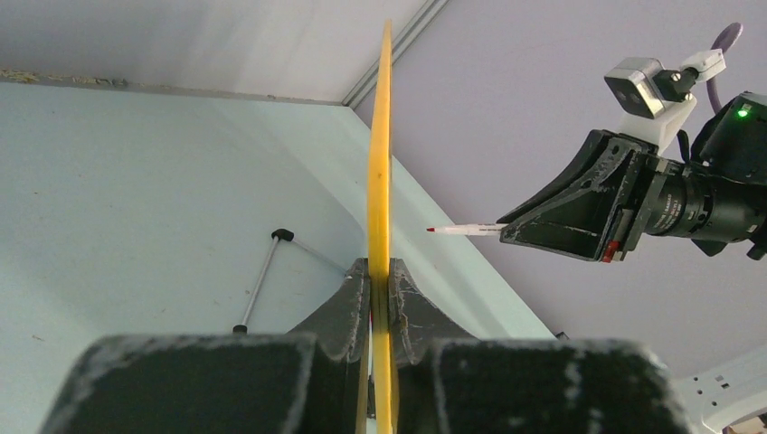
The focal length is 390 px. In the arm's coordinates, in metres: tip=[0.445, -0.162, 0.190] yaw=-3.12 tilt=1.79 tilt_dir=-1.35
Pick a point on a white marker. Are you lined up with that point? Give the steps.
White marker: pixel (486, 230)
Going straight down, the gripper lands: below the picture
Error right in the picture ≈ 0.130 m
Error up in the picture ≈ 0.163 m
Picture right, in the arm's axes = (cos(yaw), sin(yaw)) = (cos(-3.12), sin(-3.12)) = (-1.000, -0.022)
Picture up, in the arm's axes = (-sin(yaw), cos(yaw)) = (0.022, -1.000)
Move = error right × picture right + error up × picture up = 0.130 × (-1.000, -0.022) + 0.163 × (0.022, -1.000) = (-0.126, -0.166) m
Goal = tip + move = (0.445, -0.162) + (-0.126, -0.166) = (0.319, -0.328) m
Distance to move = √((-0.126)² + (-0.166)²) = 0.208 m
Lined up (within 0.02 m)? 0.208 ≥ 0.02, so no
